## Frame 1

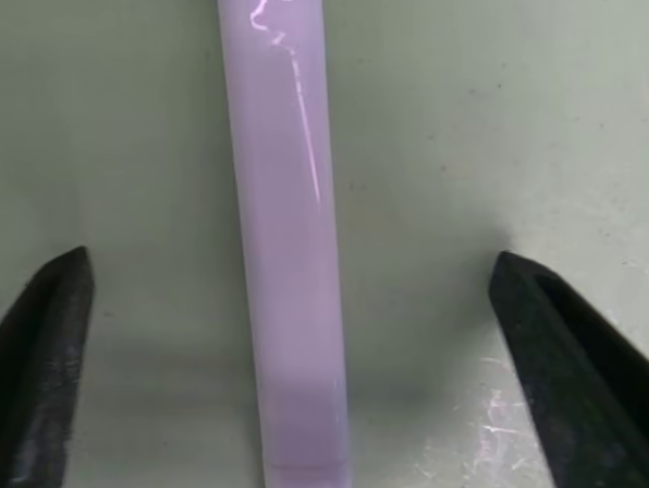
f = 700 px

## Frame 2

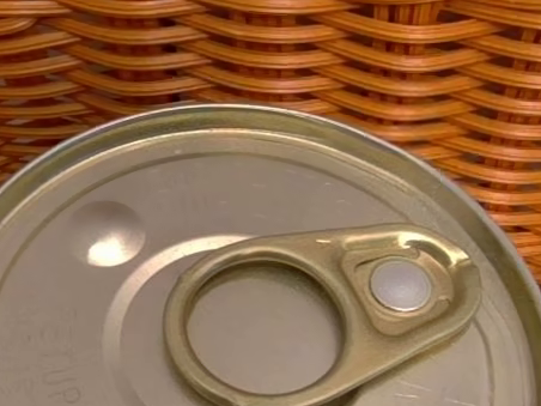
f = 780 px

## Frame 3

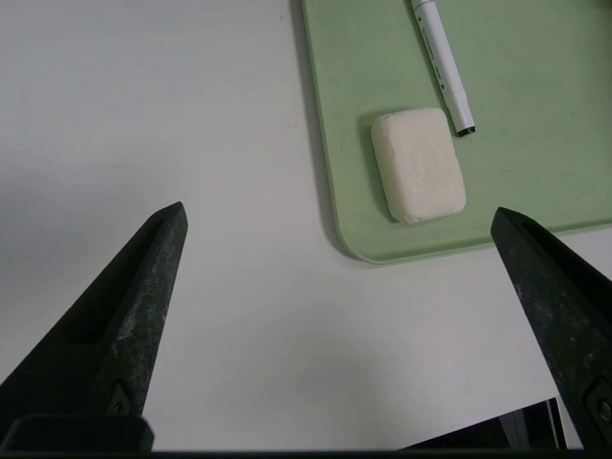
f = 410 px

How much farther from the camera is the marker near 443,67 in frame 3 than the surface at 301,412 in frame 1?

227 mm

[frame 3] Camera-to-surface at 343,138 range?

325 mm

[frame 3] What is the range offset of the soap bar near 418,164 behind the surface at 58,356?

239 mm

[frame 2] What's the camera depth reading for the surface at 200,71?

164 mm

